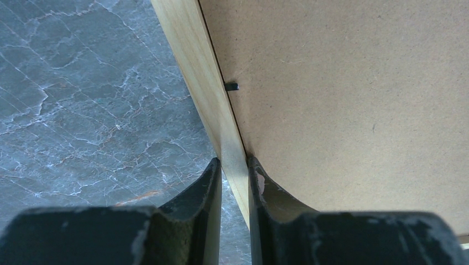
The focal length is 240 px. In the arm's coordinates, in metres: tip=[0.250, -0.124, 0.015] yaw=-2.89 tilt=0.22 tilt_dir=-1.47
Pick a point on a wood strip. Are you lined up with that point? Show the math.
Wood strip: at (178, 12)
Going straight down, the gripper lands at: (234, 155)
Offset right in the picture ≈ -0.022 m
Offset up in the picture ≈ 0.086 m
Picture right, in the arm's axes = (cos(yaw), sin(yaw)) = (cos(-2.89), sin(-2.89)) = (-0.969, -0.249)
Picture up, in the arm's axes = (-sin(yaw), cos(yaw)) = (0.249, -0.969)
Move = offset right × picture right + offset up × picture up = -0.022 × (-0.969, -0.249) + 0.086 × (0.249, -0.969) = (0.043, -0.078) m
New position = tip + move = (0.250, -0.124) + (0.043, -0.078) = (0.293, -0.202) m
Distance to move = √(0.043² + (-0.078)²) = 0.089 m
Lined up (within 0.02 m)? 0.089 ≥ 0.02, so no
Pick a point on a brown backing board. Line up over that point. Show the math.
Brown backing board: at (349, 68)
Going straight down, the gripper lands at: (234, 155)
Offset right in the picture ≈ 0.057 m
Offset up in the picture ≈ 0.060 m
Picture right, in the arm's axes = (cos(yaw), sin(yaw)) = (cos(-2.89), sin(-2.89)) = (-0.969, -0.249)
Picture up, in the arm's axes = (-sin(yaw), cos(yaw)) = (0.249, -0.969)
Move = offset right × picture right + offset up × picture up = 0.057 × (-0.969, -0.249) + 0.060 × (0.249, -0.969) = (-0.040, -0.072) m
New position = tip + move = (0.250, -0.124) + (-0.040, -0.072) = (0.210, -0.196) m
Distance to move = √((-0.040)² + (-0.072)²) = 0.082 m
Lined up before moving (within 0.02 m)? 0.082 ≥ 0.02, so no
